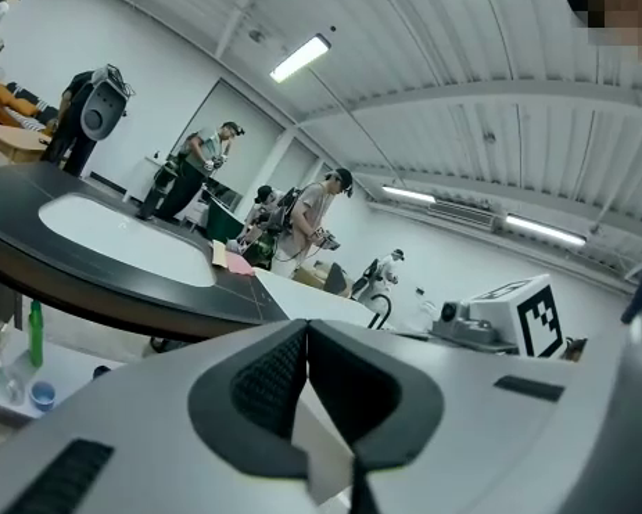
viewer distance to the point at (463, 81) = 1.35 m.
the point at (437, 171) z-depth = 3.14 m.
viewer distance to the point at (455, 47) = 1.07 m.
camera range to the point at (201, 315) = 0.36 m.
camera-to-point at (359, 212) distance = 5.43 m.
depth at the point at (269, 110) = 3.36 m.
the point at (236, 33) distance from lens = 1.79 m.
